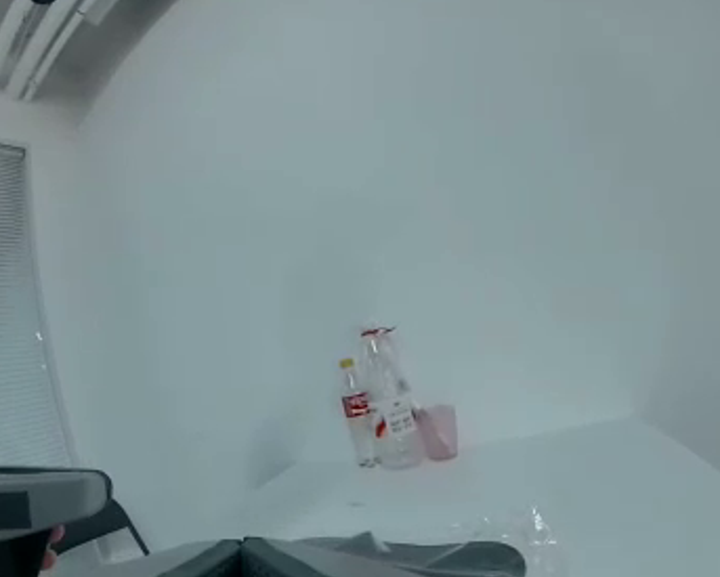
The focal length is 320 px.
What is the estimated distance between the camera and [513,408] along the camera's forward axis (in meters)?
0.607

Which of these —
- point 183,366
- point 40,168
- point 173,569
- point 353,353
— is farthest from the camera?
point 40,168

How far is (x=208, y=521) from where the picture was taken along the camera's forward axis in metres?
0.701

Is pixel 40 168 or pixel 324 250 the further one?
pixel 40 168

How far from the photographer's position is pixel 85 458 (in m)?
0.709

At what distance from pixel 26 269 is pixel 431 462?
4.821 ft

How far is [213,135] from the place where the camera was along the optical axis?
2.896ft

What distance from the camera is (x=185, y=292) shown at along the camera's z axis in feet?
2.799

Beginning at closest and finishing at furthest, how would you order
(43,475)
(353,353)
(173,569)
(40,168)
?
1. (173,569)
2. (43,475)
3. (353,353)
4. (40,168)

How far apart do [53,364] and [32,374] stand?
0.287 ft

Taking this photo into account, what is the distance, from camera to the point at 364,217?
2.380ft

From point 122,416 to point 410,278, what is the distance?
1077 mm

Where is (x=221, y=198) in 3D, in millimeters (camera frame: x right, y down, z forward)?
(-364, -268, 847)

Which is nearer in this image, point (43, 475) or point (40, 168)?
point (43, 475)

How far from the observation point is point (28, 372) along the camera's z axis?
676 millimetres

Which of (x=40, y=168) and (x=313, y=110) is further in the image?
(x=40, y=168)

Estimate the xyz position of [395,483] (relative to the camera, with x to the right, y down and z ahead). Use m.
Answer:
(0.084, 0.340, 0.518)

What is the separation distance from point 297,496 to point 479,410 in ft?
1.324

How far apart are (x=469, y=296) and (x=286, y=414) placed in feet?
1.588

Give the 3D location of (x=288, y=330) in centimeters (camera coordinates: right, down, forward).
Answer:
(-16.5, 9.6, 74.4)

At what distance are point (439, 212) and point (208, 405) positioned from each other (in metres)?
0.757

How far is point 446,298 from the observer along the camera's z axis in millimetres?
664

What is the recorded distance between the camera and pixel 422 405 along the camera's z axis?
0.652 m
